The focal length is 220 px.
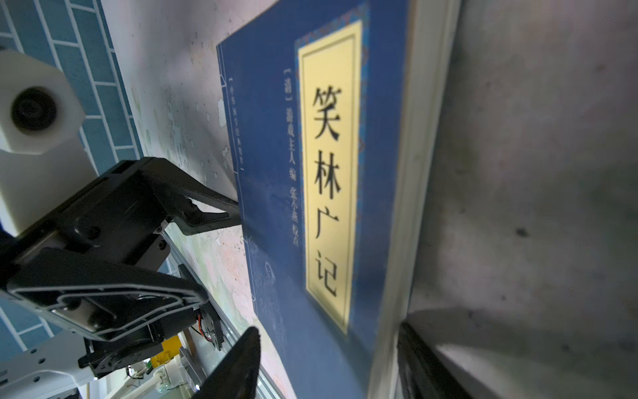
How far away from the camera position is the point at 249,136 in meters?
0.116

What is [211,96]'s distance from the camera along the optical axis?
0.571 feet

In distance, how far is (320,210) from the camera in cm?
8.1

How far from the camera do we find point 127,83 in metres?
0.434

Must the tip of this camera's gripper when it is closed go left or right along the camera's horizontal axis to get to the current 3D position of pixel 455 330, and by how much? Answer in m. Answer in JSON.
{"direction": "right", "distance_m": 0.047}

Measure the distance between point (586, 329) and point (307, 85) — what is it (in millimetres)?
95

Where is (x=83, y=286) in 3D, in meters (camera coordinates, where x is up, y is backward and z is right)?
(-0.032, -0.098, -0.105)

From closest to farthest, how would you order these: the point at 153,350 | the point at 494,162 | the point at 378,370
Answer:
the point at 494,162, the point at 378,370, the point at 153,350

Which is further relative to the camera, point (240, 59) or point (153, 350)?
point (153, 350)

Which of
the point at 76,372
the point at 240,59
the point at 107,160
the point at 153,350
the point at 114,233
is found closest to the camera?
the point at 240,59

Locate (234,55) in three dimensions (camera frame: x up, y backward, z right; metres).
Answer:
(0.071, -0.111, -0.044)

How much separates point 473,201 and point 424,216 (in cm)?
1.5

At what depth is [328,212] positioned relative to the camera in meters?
0.078

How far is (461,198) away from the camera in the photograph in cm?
6.7

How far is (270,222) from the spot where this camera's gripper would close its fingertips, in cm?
5.7

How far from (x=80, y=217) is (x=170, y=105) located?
0.627 ft

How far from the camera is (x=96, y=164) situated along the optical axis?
50.2 cm

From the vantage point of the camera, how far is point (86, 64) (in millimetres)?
465

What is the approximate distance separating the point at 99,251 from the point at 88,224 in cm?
1.6

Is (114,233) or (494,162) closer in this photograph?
(494,162)

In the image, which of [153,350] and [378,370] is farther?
[153,350]

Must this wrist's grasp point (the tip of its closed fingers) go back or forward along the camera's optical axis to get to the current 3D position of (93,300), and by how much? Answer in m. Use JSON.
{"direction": "forward", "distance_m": 0.019}

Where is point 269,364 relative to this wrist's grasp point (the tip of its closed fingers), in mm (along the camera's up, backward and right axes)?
(-98, -136, -55)

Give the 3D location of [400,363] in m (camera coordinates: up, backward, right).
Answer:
(-0.056, -0.087, 0.030)

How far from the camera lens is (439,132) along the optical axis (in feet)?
0.218

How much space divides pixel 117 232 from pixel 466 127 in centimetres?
18.5

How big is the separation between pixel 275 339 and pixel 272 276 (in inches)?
2.18
